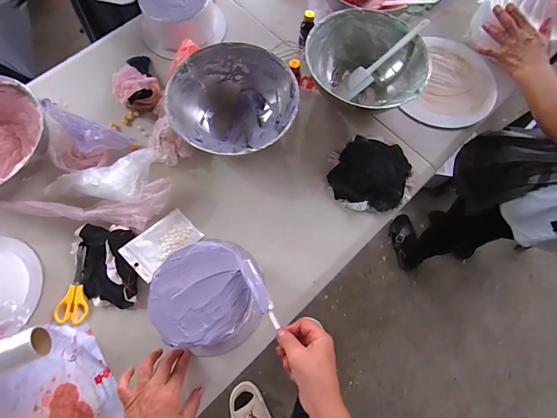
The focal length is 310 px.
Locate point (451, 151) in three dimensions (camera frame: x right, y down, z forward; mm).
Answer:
(383, -128, 681)

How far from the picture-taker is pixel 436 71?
0.734 meters

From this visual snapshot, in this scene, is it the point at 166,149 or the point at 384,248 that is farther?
the point at 384,248

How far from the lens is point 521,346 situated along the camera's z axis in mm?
1242

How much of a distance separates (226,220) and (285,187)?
13.5cm

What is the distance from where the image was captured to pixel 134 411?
0.434 m

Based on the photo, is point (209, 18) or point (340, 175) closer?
point (340, 175)

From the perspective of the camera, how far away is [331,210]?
61.6 centimetres

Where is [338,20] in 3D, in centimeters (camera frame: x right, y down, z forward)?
(12.8, -40.4, 66.1)

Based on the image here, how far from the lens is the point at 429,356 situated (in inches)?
49.29

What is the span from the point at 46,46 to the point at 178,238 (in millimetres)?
1936

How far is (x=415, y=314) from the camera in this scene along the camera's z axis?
1307mm

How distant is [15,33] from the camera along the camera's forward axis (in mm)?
1430

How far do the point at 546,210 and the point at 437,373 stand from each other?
0.844 m

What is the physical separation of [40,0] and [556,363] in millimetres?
2968

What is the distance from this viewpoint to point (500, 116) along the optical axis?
5.076ft

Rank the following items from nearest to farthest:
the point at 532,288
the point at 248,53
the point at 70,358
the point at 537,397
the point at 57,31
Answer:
the point at 70,358
the point at 248,53
the point at 537,397
the point at 532,288
the point at 57,31

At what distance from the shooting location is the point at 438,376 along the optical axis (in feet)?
4.029

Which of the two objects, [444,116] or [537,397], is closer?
[444,116]

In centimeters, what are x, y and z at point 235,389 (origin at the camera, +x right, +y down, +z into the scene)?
(-16.1, 67.5, 115.4)

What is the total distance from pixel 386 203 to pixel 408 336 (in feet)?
2.995

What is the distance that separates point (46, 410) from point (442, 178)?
5.085ft

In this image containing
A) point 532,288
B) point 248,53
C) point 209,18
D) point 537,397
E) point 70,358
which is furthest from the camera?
point 532,288
